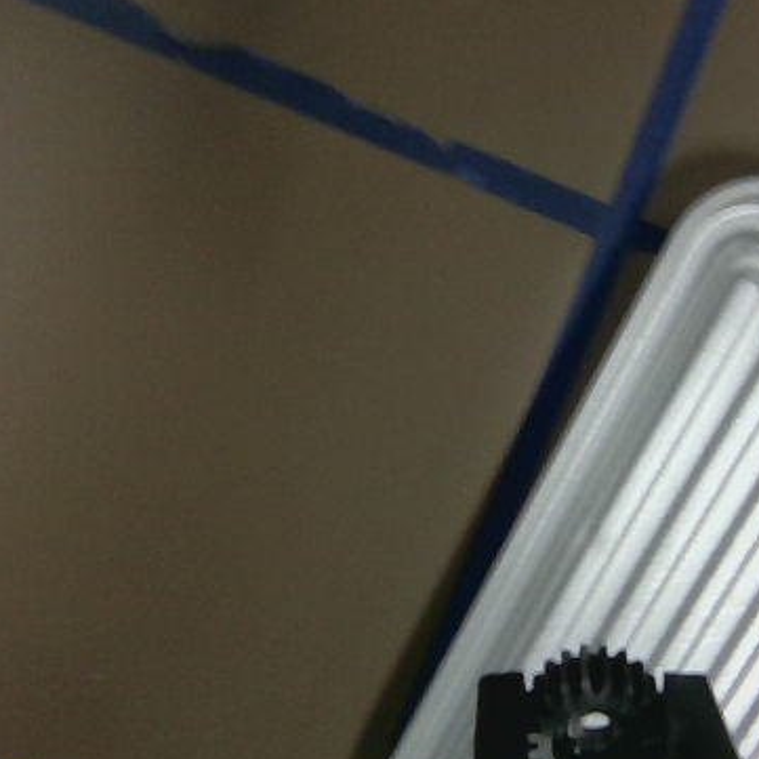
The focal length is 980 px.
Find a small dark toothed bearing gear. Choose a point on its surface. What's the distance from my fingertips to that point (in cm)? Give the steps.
Where the fingertips would meet: pixel (593, 734), depth ≈ 16.0 cm
Small dark toothed bearing gear: pixel (598, 707), depth ≈ 14.5 cm
Ahead = object depth - fingertip depth = 14.5 - 16.0 = -1.5 cm
Right of the fingertips ≈ 0.0 cm
Down from the fingertips ≈ -1.0 cm
Total distance = √(ahead² + right² + down²) = √((-1.5)² + 0.0² + (-1.0)²) = 1.8 cm
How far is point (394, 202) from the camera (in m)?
0.266
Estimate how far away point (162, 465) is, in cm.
28.6
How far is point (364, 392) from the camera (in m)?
0.282
